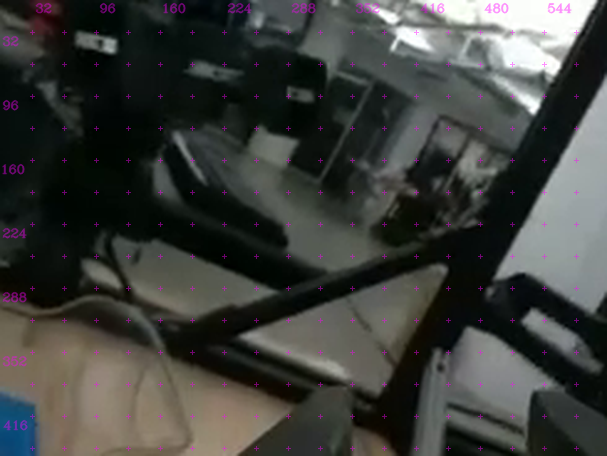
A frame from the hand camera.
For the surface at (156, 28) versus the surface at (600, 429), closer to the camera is the surface at (600, 429).
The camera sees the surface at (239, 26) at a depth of 56 centimeters.
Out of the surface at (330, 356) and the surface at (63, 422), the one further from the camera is the surface at (330, 356).
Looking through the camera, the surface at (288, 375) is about 66 centimeters away.
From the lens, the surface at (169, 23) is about 54 centimeters away.
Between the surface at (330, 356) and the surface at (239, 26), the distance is 33 centimeters.
